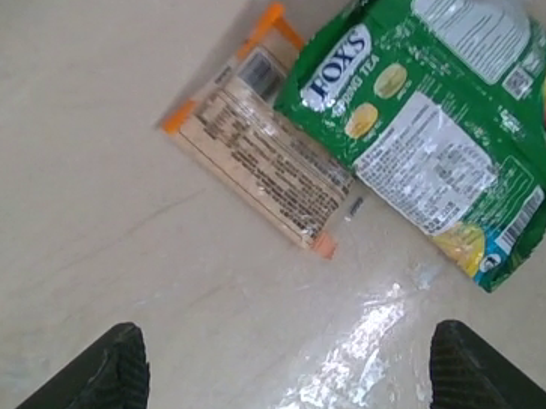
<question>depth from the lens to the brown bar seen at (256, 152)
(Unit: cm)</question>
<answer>27 centimetres</answer>
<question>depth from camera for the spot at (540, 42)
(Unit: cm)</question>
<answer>28 centimetres</answer>
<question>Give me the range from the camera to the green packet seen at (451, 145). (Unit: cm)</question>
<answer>27 centimetres</answer>
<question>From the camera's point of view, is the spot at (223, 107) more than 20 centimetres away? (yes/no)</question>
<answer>yes</answer>
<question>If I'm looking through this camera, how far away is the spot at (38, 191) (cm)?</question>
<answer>26 centimetres</answer>
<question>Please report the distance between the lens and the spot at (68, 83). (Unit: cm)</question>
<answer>26 centimetres</answer>
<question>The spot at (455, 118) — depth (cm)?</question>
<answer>27 centimetres</answer>
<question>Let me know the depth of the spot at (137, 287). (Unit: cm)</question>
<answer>27 centimetres</answer>
